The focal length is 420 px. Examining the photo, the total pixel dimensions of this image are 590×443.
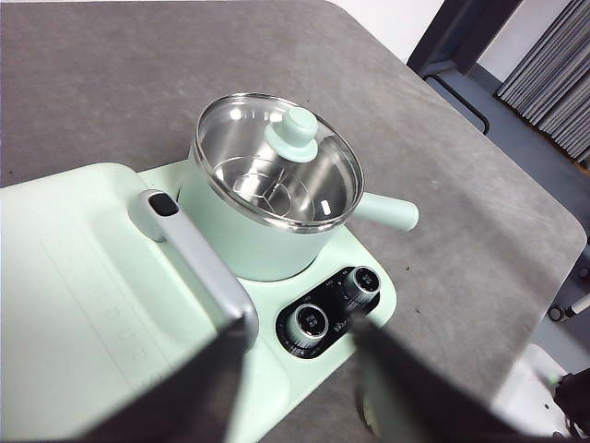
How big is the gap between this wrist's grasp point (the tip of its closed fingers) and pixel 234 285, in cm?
17.5

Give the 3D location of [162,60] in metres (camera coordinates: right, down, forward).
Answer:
(-0.206, -0.239, 0.622)

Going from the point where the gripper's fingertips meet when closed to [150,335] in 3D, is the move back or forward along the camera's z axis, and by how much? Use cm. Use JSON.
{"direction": "forward", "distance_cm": 16.3}

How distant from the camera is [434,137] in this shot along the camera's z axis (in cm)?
81.1

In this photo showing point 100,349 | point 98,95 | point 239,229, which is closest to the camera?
point 100,349

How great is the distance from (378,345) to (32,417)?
23.5cm

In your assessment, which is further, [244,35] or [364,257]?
[244,35]

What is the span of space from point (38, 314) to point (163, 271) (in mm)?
83

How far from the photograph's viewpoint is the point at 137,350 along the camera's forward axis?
27.8 cm

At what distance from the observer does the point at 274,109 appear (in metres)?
0.41

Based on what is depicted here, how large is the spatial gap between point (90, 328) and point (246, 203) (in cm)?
13.4

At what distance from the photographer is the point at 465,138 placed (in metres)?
0.86

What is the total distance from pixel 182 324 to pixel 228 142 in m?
0.18

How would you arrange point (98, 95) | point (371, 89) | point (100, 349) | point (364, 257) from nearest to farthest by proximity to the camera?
point (100, 349) < point (364, 257) < point (98, 95) < point (371, 89)

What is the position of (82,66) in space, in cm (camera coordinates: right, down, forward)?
(-28.5, -20.2, 54.7)

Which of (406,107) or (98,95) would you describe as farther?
(406,107)

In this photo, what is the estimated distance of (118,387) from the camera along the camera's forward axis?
26.1 cm

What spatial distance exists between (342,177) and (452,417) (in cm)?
33.9

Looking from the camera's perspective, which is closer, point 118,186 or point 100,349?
point 100,349

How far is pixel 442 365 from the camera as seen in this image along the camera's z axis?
47.9 cm

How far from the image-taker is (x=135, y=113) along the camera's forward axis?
21.05 inches

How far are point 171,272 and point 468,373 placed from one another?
14.32 inches

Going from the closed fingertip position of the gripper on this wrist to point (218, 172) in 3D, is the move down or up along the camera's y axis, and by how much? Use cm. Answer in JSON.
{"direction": "up", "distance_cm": 7.4}

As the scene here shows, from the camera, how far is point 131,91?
1.817 feet

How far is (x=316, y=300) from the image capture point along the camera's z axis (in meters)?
0.40

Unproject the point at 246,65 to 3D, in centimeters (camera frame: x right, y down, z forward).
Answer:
(-9.3, -26.3, 70.5)

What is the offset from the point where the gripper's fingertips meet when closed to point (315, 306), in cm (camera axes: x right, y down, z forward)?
(1.1, 4.5, 24.3)
